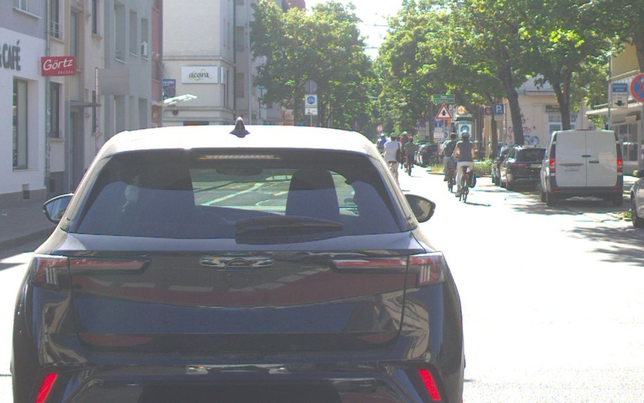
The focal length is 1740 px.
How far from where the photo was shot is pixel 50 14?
136 feet

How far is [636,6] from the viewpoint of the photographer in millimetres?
34633

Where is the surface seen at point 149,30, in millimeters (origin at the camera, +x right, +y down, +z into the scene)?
(-5833, -5725, 59017)

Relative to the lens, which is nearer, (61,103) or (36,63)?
(36,63)

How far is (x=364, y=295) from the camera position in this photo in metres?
6.61

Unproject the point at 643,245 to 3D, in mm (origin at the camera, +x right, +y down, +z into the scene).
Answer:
(5057, 691, 27321)

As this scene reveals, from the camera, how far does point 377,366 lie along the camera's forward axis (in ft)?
20.8

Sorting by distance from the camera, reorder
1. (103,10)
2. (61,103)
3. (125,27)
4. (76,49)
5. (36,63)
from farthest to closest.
(125,27), (103,10), (76,49), (61,103), (36,63)

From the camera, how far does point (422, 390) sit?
254 inches

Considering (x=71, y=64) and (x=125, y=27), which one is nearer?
(x=71, y=64)

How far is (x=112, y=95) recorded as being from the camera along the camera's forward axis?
165 feet

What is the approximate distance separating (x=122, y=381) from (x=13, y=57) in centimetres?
3132

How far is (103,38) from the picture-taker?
163 ft

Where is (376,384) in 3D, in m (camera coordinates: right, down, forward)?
(0.20, 0.67, 6.39)

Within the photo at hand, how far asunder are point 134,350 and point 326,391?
0.71 metres

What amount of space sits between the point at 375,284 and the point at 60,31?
3682cm

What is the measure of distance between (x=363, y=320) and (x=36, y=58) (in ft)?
111

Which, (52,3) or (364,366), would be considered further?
(52,3)

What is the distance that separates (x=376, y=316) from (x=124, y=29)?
47.3 meters

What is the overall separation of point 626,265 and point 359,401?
16635 millimetres

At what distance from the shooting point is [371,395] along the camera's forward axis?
6.38 meters

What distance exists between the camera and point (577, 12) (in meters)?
35.3

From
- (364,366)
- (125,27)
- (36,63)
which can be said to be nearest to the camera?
(364,366)
